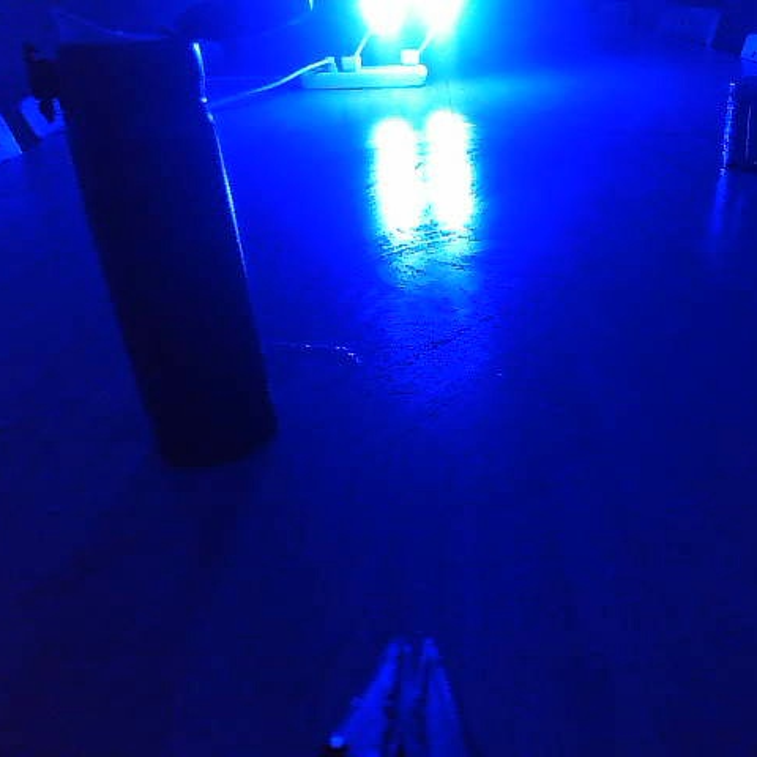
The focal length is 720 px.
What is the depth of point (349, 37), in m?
1.669
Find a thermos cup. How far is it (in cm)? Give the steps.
Pixel: (166, 254)
Edges: (119, 38), (215, 462)
Size in pixels = sqrt((215 - 119)^2 + (462 - 38)^2) = 435 px
Real size: about 20.4 cm
Depth = focal length * real size / size in pixels = 720 * 20.4 / 435 = 33.8 cm
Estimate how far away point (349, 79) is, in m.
1.589
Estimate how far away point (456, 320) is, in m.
0.528
